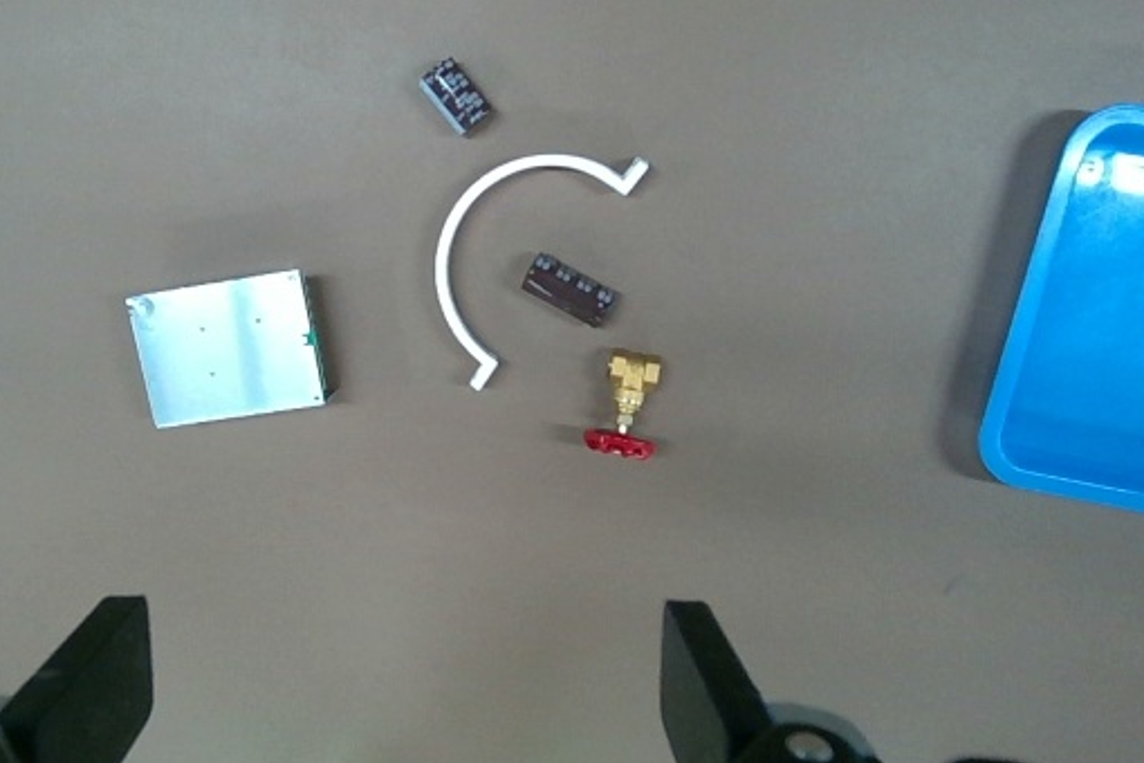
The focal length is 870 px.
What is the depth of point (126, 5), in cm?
62.3
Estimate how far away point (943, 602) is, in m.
0.650
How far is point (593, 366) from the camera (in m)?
0.641
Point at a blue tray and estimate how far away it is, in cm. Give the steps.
Pixel: (1077, 409)
Opposite edges: (1075, 131), (1075, 497)
Span in the image = 497 - 131 = 366 px
Real span ≈ 24.9 cm
Distance = focal length * real span / span in the image = 870 * 24.9 / 366 = 59.2 cm
